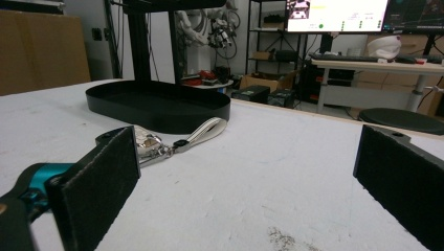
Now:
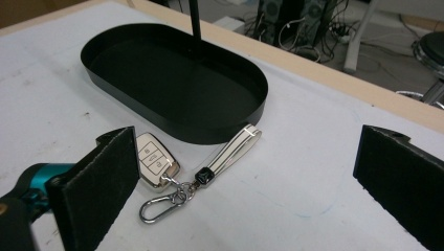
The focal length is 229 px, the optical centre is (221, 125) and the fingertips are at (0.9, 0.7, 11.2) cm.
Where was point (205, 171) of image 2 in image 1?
[181, 141]
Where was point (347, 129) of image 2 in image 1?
[294, 125]
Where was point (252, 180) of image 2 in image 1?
[221, 148]
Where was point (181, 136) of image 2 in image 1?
[163, 129]
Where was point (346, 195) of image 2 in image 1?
[296, 152]
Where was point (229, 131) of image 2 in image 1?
[200, 121]
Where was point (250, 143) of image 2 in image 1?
[218, 130]
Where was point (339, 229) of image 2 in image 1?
[292, 166]
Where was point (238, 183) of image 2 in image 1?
[208, 150]
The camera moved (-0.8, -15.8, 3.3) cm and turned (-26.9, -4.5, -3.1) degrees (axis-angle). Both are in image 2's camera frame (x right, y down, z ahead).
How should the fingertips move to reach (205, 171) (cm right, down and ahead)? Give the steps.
Same point in image 1: (181, 141)
Lens distortion: small
Without the rotation = (181, 141) rotated by (26.9, 4.5, 3.1) degrees = (199, 27)
Disparity in y = 27 - 171 = -144 px
Pixels from centre = 27 - 125 = -98 px
Depth = (focal length × move down - pixels from centre × move ahead) / disparity = (229 × (-15.8) - (-98) × 3.3) / (-144) = (-3618.2 - (-323.4)) / (-144) = -3294.8 / (-144) = 22.9 cm
Right of the camera = (x - centre x) × depth / focal length = (205 - 221) × 22.9 / 229 = -1.6 cm
Down from the camera = (y - centre y) × depth / focal length = (171 - 125) × 22.9 / 229 = 4.6 cm
From the fingertips = (right, down, depth) - fingertips = (-1.6, 4.6, 22.9) - (0.9, 0.7, 11.2) = (-2.5, 3.9, 11.7) cm
Between the fingers? no
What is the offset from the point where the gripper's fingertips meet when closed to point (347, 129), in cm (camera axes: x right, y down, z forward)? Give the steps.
Same point in image 1: (294, 125)
Lens distortion: small
Without the rotation = (294, 125) rotated by (26.9, 4.5, 3.1) degrees = (328, 12)
Disparity in y = 12 - 129 = -117 px
Pixels from centre = 12 - 125 = -113 px
Depth = (focal length × move down - pixels from centre × move ahead) / disparity = (229 × (-15.8) - (-113) × 3.3) / (-117) = (-3618.2 - (-372.9)) / (-117) = -3245.3 / (-117) = 27.7 cm
Right of the camera = (x - centre x) × depth / focal length = (347 - 221) × 27.7 / 229 = 15.2 cm
Down from the camera = (y - centre y) × depth / focal length = (129 - 125) × 27.7 / 229 = 0.5 cm
From the fingertips = (right, down, depth) - fingertips = (15.2, 0.5, 27.7) - (0.9, 0.7, 11.2) = (14.3, -0.2, 16.5) cm
Between the fingers? no
